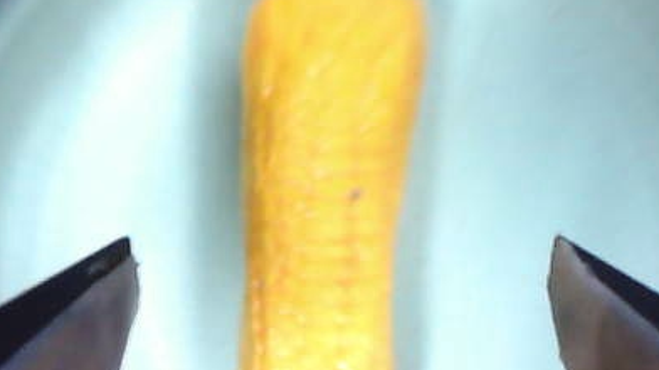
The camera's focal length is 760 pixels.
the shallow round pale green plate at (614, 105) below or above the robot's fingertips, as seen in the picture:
above
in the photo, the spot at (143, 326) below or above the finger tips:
below
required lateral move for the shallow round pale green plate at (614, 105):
right
